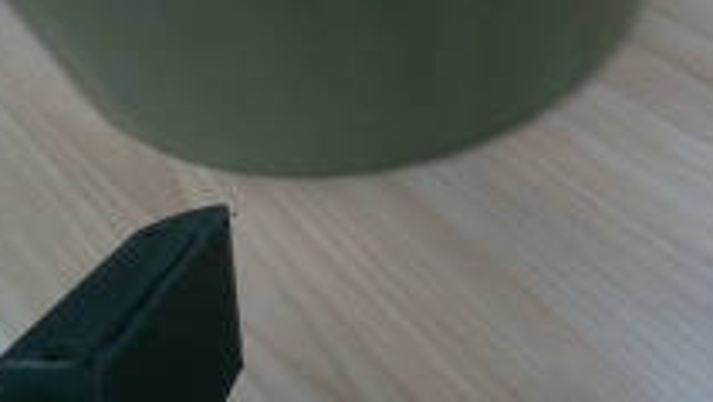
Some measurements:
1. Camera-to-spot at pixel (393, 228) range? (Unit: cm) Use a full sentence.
The image puts the spot at pixel (393, 228) at a depth of 15.2 centimeters.
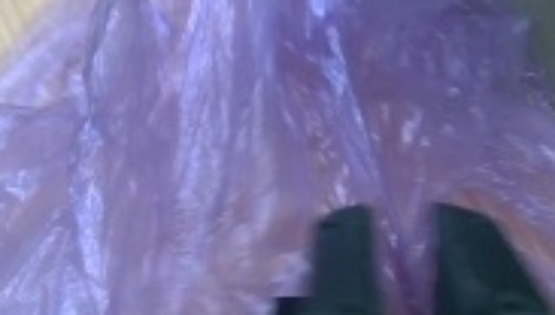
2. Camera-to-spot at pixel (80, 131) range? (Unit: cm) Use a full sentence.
The image puts the spot at pixel (80, 131) at a depth of 15.8 centimeters.
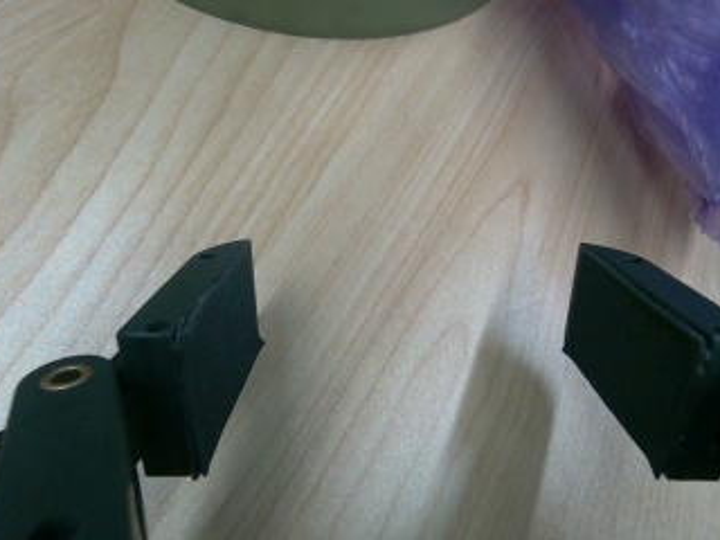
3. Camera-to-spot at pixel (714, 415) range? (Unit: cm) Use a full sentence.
The image puts the spot at pixel (714, 415) at a depth of 6.9 centimeters.
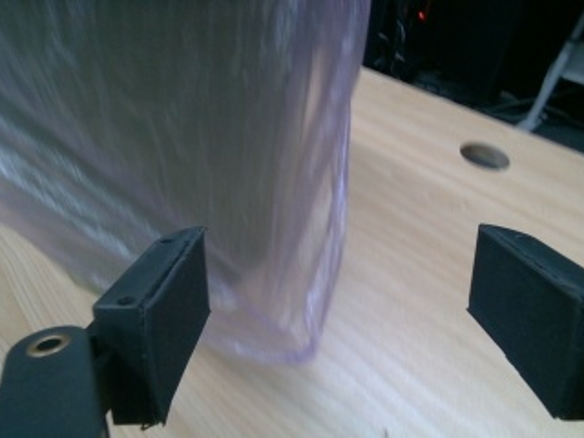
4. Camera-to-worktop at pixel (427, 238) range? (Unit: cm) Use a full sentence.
The image puts the worktop at pixel (427, 238) at a depth of 30.2 centimeters.
